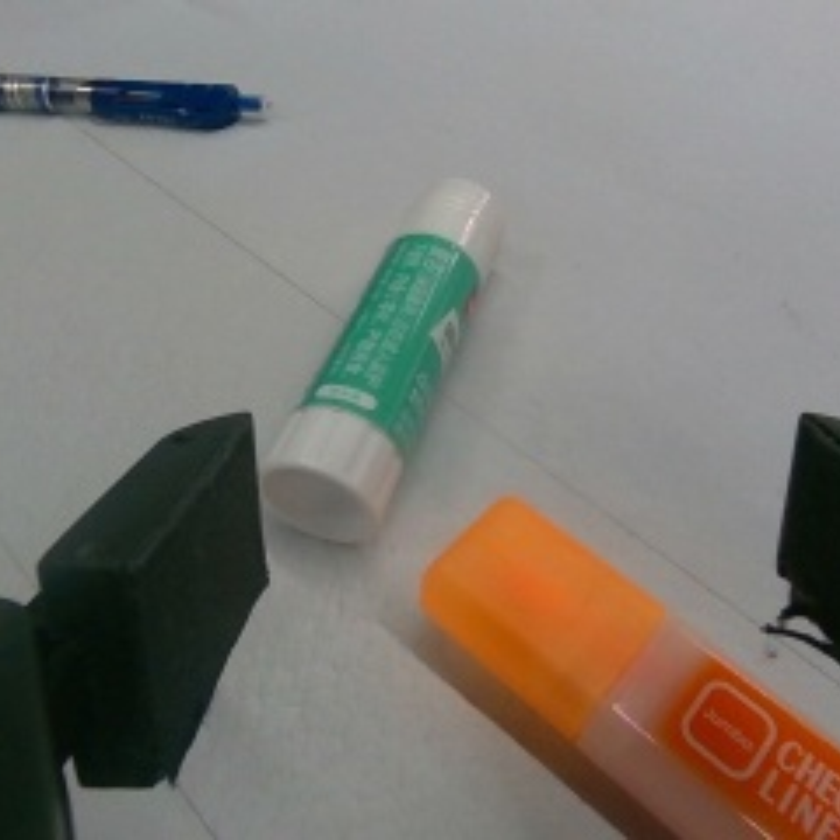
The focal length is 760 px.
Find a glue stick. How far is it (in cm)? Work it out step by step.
Position in the image: (397, 351)
Endpoints: (342, 337), (441, 381)
Span in the image = sqrt((441 - 342)**2 + (381 - 337)**2) = 108 px
Physical span ~ 2.3 cm
Depth = focal length * physical span / span in the image = 760 * 2.3 / 108 = 16.2 cm
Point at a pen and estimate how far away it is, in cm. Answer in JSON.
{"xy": [54, 92], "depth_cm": 26.1}
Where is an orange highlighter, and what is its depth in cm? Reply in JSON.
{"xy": [607, 666], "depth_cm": 12.1}
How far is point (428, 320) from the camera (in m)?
0.17
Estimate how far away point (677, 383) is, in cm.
18.5
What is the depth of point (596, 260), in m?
0.21
